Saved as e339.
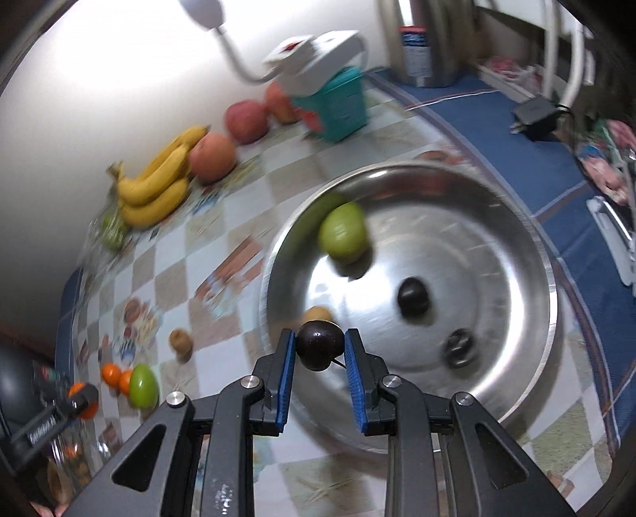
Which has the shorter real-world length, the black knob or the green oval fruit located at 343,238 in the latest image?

The black knob.

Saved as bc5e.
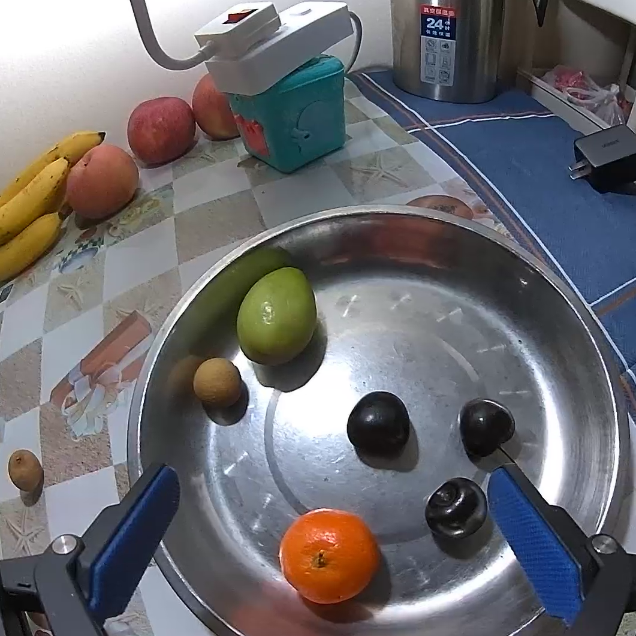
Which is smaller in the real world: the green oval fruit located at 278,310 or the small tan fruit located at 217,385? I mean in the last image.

The small tan fruit.

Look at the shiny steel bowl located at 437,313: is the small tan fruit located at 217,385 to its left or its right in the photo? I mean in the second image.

Left.

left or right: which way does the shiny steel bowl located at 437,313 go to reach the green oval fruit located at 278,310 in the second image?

Left.

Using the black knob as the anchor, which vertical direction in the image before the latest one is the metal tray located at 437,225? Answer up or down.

Up.

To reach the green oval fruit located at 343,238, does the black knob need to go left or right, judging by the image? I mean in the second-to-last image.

Left.

